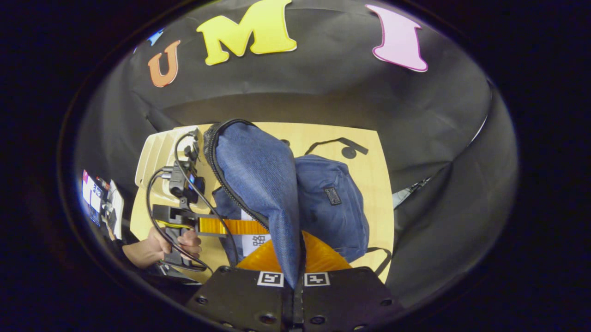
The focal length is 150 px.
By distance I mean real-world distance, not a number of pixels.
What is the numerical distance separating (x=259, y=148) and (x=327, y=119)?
0.517 m

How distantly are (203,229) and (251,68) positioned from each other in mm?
522

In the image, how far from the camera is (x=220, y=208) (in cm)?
39.3

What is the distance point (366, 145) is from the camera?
533mm

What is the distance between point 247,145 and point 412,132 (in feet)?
2.187

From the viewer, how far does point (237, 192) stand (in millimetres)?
113

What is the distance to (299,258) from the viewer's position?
0.297ft

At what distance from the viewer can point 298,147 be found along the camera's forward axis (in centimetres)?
54.4

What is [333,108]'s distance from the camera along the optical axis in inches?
19.00

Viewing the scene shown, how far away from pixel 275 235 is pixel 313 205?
0.929 feet

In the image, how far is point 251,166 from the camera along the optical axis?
11.2 cm

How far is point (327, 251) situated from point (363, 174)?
1.441 feet

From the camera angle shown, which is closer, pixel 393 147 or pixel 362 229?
pixel 362 229

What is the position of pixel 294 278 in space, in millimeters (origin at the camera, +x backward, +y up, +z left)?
(-72, -66, -1)

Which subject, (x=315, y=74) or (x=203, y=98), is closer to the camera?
(x=315, y=74)

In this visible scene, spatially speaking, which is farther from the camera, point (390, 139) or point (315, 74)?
point (390, 139)

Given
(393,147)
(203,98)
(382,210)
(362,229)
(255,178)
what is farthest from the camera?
(393,147)

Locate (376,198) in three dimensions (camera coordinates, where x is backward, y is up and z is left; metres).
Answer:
(-0.433, -0.068, -0.272)

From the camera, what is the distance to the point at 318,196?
14.95 inches

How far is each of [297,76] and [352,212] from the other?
478mm

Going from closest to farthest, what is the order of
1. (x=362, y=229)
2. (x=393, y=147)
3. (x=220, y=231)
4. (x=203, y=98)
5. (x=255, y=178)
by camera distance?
(x=255, y=178)
(x=220, y=231)
(x=362, y=229)
(x=203, y=98)
(x=393, y=147)

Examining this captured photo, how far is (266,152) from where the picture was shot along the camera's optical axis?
4.93 inches

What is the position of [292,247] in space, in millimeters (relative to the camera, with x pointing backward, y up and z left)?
(-91, -50, 0)
